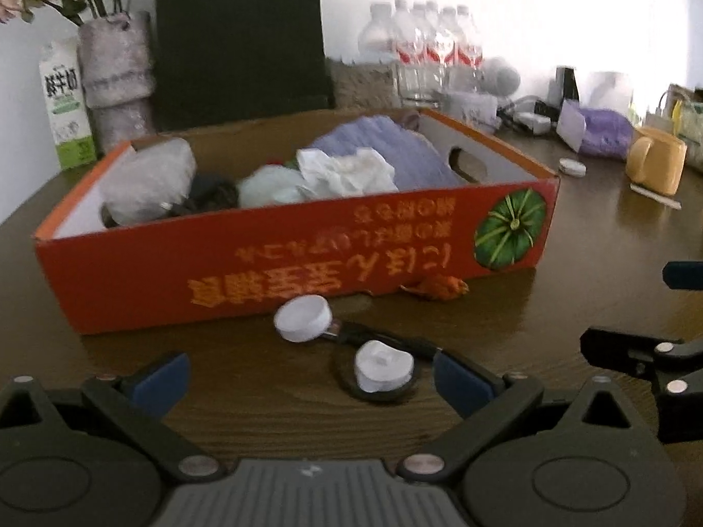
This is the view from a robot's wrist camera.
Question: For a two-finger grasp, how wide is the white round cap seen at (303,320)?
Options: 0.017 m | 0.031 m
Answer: 0.031 m

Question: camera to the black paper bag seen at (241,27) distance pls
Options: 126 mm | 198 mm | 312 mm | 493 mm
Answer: 493 mm

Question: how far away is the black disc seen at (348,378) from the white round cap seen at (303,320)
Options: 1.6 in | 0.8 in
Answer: 1.6 in

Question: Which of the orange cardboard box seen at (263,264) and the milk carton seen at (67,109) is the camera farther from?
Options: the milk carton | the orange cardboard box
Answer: the milk carton

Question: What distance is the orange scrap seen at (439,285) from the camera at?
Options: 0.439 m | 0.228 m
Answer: 0.228 m

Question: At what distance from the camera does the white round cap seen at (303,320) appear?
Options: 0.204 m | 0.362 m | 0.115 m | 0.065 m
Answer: 0.204 m

